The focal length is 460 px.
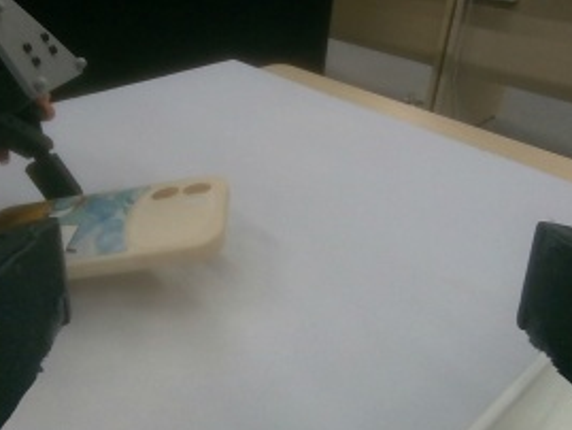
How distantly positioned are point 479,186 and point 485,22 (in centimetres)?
144.7

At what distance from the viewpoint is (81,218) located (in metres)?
0.274

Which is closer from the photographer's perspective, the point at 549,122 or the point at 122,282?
the point at 122,282

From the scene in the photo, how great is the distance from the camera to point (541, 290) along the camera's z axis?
9.0 centimetres

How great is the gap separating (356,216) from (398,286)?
8.0 centimetres

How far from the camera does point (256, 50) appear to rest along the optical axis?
1578 millimetres

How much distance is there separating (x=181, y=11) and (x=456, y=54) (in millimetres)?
1029

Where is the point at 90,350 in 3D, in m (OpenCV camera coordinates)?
(-0.106, 0.073, 0.244)

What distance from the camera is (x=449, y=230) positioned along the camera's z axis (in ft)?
1.156

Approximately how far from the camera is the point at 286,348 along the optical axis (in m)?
0.254

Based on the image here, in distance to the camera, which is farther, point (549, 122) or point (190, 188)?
point (549, 122)

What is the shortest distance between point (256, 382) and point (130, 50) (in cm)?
113.3

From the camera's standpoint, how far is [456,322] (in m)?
0.276

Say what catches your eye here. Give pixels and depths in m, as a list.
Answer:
- case (154, 220): 0.261 m

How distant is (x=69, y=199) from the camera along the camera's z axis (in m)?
0.297

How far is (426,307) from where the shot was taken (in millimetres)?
285

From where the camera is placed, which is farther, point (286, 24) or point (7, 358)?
point (286, 24)

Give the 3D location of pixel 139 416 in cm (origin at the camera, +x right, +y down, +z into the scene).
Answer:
(-6.9, 9.5, 21.5)
